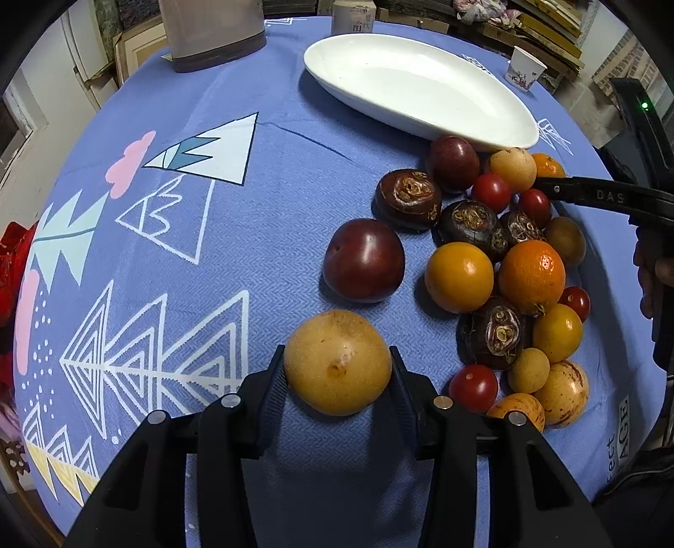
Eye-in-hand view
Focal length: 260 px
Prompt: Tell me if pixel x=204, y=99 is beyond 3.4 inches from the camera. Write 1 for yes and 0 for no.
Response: 1

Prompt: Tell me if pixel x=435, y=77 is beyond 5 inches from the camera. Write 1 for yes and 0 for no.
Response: 1

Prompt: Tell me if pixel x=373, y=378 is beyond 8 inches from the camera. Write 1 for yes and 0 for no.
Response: 0

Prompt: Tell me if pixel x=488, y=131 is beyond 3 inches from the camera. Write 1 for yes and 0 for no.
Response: 1

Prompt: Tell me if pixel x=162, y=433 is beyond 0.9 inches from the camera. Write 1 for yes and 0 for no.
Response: 1

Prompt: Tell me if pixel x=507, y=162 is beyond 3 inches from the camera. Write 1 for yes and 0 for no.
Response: 1

